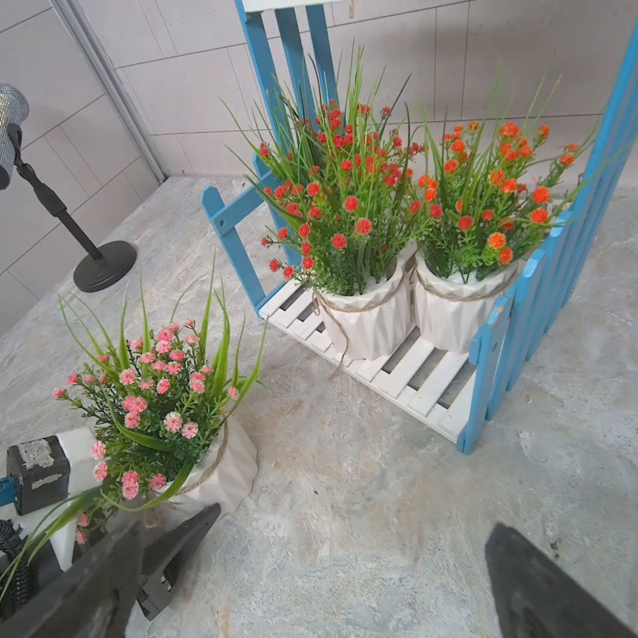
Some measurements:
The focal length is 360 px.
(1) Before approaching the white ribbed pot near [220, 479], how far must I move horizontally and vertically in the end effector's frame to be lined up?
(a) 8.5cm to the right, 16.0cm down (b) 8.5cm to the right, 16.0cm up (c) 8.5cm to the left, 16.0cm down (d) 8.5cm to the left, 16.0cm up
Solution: c
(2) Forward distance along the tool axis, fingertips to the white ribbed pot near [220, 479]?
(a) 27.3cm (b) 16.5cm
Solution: b
